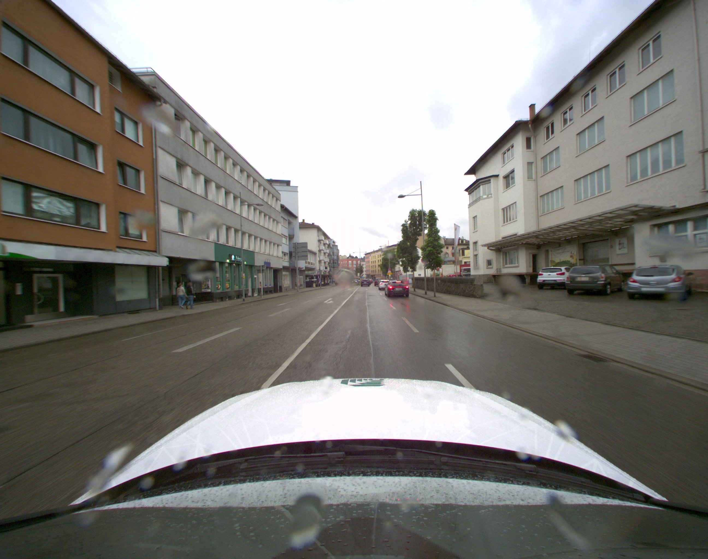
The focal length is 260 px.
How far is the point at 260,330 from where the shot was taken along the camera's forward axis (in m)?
8.48

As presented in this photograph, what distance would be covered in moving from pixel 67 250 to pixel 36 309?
3147 millimetres

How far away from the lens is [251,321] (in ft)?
35.5

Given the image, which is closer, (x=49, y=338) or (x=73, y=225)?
(x=49, y=338)

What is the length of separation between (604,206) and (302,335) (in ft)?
88.9

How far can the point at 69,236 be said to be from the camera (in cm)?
1108

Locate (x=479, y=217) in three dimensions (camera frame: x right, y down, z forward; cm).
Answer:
(1705, -838, 3741)

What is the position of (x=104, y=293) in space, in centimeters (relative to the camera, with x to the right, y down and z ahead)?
(-1261, 77, 1313)

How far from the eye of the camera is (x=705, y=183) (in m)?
15.3

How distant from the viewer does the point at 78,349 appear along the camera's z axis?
7.23m

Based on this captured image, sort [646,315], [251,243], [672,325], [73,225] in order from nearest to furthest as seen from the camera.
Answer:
1. [672,325]
2. [646,315]
3. [73,225]
4. [251,243]

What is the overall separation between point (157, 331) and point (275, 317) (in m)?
4.10

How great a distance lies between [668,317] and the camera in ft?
25.8

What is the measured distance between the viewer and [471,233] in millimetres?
40390

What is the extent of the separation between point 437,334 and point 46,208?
15.8m

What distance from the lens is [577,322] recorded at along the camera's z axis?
27.5 feet

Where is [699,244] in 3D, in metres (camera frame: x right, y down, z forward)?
(16.94, -1.63, 13.18)

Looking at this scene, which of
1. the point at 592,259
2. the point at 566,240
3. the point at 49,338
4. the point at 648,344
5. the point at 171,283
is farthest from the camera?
the point at 566,240

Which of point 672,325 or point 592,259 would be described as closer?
point 672,325

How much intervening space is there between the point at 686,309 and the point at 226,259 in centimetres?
2799

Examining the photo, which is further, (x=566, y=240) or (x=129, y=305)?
(x=566, y=240)

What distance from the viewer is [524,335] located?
700 cm

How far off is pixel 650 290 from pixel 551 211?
19.7 m
